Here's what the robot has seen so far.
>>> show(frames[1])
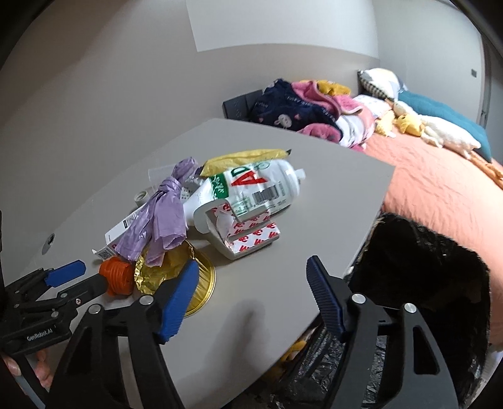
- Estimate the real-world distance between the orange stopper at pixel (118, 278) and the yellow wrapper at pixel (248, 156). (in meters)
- 0.243 m
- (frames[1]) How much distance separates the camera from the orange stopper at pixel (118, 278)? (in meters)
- 0.151 m
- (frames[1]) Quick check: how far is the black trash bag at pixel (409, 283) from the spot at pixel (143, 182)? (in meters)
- 0.617 m
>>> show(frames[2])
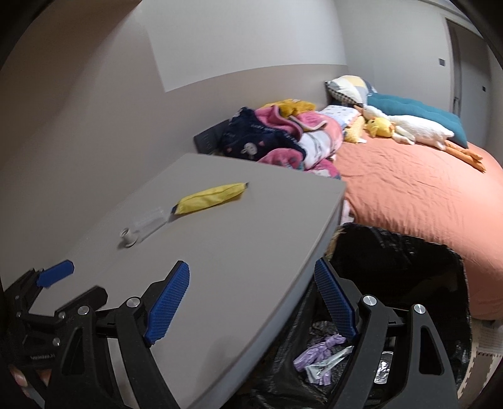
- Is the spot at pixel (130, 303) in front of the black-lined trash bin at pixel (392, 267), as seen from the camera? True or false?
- true
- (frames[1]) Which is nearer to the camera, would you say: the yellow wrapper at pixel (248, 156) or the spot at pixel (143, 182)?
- the yellow wrapper at pixel (248, 156)
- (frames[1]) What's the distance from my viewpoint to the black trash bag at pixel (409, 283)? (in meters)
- 0.311 m
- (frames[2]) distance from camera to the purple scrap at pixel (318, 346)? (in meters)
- 0.343 m
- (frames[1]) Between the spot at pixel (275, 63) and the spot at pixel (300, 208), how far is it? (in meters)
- 0.664 m
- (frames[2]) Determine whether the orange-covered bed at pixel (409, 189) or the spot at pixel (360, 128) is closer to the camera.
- the orange-covered bed at pixel (409, 189)
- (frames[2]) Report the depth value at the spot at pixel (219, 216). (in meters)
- 0.323 m
